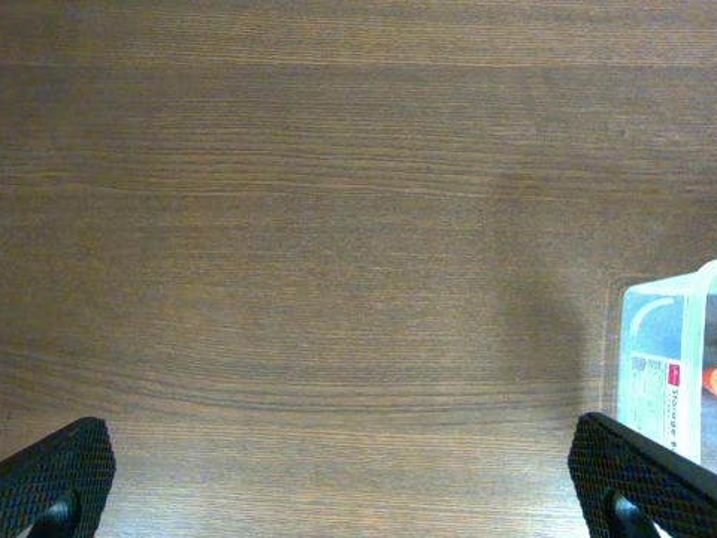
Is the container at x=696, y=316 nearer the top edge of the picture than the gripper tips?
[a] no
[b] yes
[b] yes
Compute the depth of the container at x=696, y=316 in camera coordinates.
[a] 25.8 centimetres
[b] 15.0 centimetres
[a] 25.8 centimetres
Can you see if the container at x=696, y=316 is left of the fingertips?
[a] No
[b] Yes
[a] No
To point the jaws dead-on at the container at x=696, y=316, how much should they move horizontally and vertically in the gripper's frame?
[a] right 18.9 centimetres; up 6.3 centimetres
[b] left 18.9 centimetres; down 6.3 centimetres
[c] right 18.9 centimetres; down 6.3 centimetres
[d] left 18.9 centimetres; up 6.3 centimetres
[c] right 18.9 centimetres; down 6.3 centimetres
